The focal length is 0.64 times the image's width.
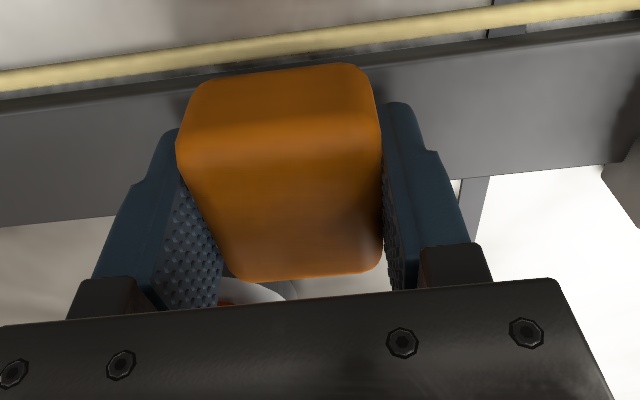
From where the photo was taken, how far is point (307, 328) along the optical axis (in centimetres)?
6.5

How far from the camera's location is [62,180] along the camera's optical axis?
0.14 meters

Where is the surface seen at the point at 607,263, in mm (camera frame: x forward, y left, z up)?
(203, -140, -31)

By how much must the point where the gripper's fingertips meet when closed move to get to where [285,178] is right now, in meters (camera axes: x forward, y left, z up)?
(-0.033, 0.000, -0.006)

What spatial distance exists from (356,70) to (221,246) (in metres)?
0.06

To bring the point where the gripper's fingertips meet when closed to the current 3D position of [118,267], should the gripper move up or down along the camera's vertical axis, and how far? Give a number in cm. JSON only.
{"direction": "down", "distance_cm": 2.5}

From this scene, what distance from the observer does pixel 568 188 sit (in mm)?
164

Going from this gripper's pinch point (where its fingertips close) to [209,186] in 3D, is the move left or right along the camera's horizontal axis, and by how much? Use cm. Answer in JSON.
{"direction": "left", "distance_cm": 1.8}

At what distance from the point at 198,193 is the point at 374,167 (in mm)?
43

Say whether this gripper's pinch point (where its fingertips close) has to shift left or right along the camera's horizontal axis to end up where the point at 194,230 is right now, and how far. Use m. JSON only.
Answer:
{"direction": "left", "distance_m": 0.025}

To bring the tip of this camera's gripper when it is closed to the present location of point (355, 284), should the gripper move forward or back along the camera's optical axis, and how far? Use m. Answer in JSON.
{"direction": "forward", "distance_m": 0.080}

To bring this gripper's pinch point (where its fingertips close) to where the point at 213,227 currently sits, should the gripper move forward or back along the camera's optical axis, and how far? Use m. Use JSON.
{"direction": "back", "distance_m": 0.020}

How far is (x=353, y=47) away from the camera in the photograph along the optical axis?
120mm

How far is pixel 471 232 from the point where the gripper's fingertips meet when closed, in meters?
0.09

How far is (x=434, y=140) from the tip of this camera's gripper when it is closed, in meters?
0.05

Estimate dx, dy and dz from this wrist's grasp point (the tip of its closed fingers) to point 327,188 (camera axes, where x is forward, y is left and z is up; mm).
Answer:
(-31, -10, -9)

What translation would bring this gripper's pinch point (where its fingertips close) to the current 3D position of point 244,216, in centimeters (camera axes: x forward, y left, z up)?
(-2.4, 1.1, -1.6)

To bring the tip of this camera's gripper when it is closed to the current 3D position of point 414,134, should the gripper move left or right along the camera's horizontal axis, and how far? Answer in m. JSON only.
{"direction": "right", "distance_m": 0.032}

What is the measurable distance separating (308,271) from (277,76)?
0.06 m

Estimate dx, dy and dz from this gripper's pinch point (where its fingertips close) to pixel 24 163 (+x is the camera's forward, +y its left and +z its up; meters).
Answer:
(0.007, 0.089, 0.001)
